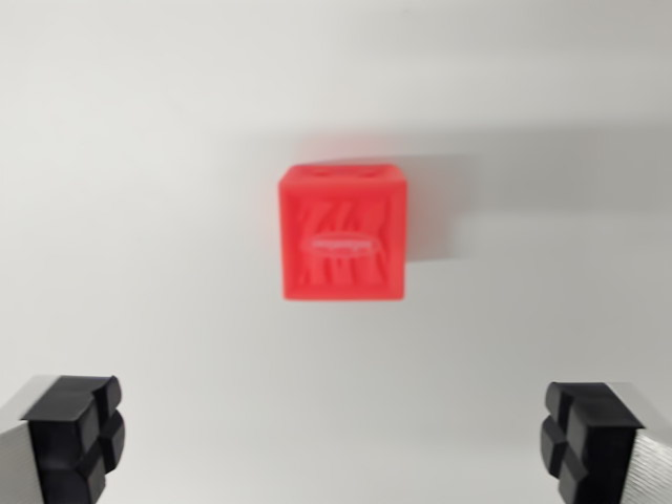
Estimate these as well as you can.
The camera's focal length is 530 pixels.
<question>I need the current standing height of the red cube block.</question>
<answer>5.2 centimeters</answer>
